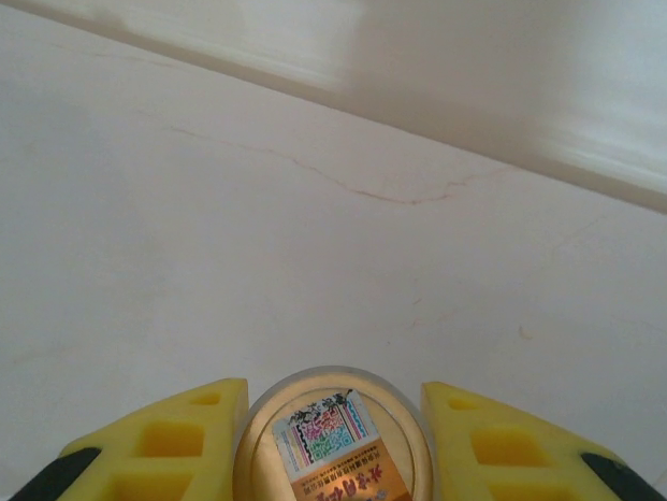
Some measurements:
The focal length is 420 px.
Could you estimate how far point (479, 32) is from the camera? Depth: 9.5 inches.
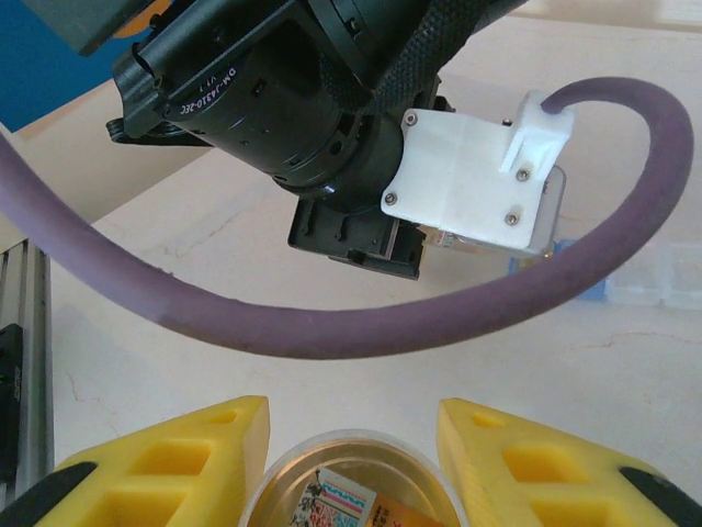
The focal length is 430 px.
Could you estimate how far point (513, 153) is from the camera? Depth: 7.0 inches.
